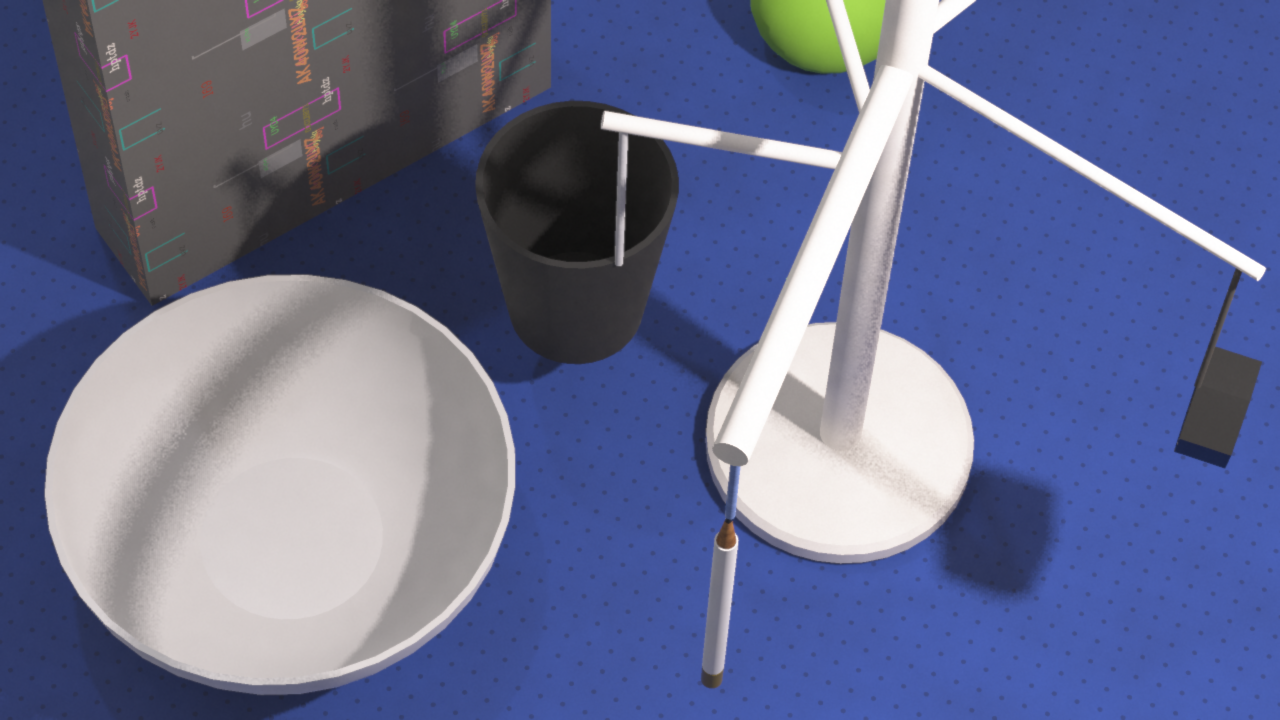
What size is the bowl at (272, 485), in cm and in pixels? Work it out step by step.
Actual span ≈ 19.6 cm
Endpoints: (46, 485), (514, 485)
Apparent span = 514 - 46 = 468 px
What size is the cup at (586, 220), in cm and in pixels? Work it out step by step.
Actual span ≈ 11.4 cm
Endpoints: (554, 102), (622, 347)
Apparent span = sqrt((622 - 554)^2 + (347 - 102)^2) = 254 px
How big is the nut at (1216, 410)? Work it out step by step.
Actual span ≈ 4.2 cm
Endpoints: (1199, 459), (1236, 353)
Apparent span = sqrt((1236 - 1199)^2 + (459 - 353)^2) = 112 px
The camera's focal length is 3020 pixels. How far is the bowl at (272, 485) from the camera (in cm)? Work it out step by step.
Depth = focal length * actual span / apparent span = 3020 * 19.6 / 468 = 126.5 cm
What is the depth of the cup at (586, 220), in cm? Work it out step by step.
Depth = focal length * actual span / apparent span = 3020 * 11.4 / 254 = 135.5 cm
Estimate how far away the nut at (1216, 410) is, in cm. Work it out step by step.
Depth = focal length * actual span / apparent span = 3020 * 4.2 / 112 = 113.2 cm
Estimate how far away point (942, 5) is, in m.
1.095
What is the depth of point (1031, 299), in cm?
139.9
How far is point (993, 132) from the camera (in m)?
1.448
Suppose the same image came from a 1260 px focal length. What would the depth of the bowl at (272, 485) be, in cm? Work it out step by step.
Depth = focal length * actual span / apparent span = 1260 * 19.6 / 468 = 52.8 cm
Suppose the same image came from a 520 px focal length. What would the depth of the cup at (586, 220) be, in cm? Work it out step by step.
Depth = focal length * actual span / apparent span = 520 * 11.4 / 254 = 23.3 cm
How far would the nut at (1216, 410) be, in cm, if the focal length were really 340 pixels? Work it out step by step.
Depth = focal length * actual span / apparent span = 340 * 4.2 / 112 = 12.8 cm
